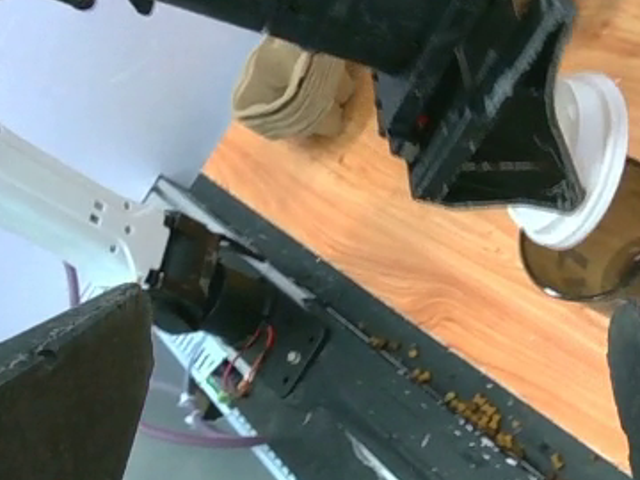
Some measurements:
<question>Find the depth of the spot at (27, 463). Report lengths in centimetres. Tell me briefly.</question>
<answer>Measured from the camera, the spot at (27, 463) is 11 centimetres away.</answer>
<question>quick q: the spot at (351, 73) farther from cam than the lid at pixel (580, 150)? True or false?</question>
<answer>True.</answer>
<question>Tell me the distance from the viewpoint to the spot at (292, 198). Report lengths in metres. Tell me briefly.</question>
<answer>The estimated depth of the spot at (292, 198) from the camera is 0.77 metres.</answer>
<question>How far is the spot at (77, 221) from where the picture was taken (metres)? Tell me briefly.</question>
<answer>Measured from the camera, the spot at (77, 221) is 0.55 metres away.</answer>
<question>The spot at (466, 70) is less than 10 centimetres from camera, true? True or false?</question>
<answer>False.</answer>
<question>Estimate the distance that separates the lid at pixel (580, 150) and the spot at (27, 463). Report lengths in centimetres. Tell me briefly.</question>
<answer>The lid at pixel (580, 150) and the spot at (27, 463) are 29 centimetres apart.</answer>
